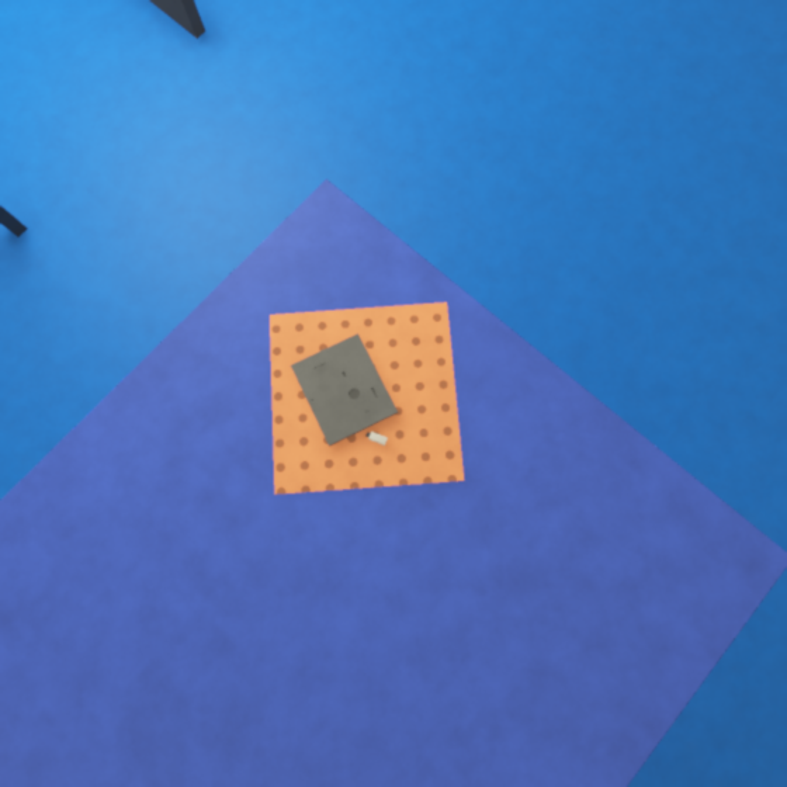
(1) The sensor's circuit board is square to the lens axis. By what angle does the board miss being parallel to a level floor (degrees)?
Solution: 13
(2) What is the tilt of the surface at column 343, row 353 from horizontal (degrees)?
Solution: 0
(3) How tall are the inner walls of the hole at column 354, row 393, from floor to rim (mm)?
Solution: 7
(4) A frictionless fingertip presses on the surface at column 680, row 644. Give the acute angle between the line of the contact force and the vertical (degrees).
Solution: 0
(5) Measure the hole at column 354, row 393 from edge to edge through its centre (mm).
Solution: 19
